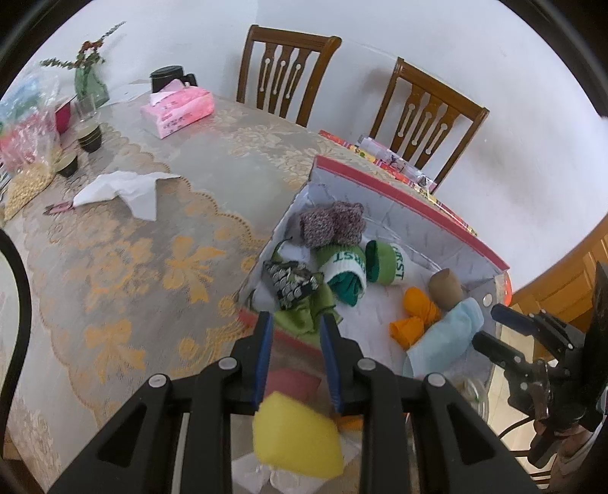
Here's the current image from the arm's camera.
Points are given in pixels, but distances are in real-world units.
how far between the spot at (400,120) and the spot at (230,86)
Around 941 mm.

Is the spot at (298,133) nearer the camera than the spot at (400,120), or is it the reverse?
Looks like the spot at (298,133).

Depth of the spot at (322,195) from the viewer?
Roughly 266 mm from the viewpoint.

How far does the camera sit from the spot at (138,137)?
It's 354 mm away.

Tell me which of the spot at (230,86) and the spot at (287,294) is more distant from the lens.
The spot at (230,86) is farther.

